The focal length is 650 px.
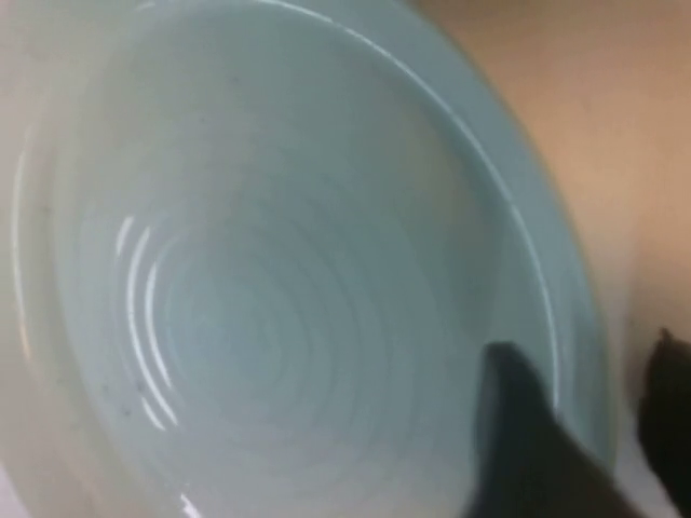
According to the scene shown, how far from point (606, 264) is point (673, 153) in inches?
0.96

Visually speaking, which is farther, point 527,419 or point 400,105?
point 400,105

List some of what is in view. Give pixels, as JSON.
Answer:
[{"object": "plate", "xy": [271, 271]}]

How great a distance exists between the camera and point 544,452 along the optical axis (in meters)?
0.073

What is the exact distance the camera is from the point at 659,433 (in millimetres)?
113

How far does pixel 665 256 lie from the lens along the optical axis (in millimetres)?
127

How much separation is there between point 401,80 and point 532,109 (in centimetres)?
3.0

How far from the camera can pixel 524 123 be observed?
13.5cm

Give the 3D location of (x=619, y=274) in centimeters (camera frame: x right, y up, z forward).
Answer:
(5.7, -0.2, 13.2)

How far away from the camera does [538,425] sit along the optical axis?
0.082 meters

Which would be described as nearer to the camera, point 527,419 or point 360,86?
point 527,419

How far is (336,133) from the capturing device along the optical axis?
0.156 m

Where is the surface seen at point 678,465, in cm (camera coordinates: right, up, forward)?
(5.5, -3.2, 10.6)

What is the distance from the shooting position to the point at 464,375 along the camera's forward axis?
15.0cm

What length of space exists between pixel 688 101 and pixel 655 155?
1.1cm

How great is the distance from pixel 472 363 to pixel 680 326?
4.3 cm

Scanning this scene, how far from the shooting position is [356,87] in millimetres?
152
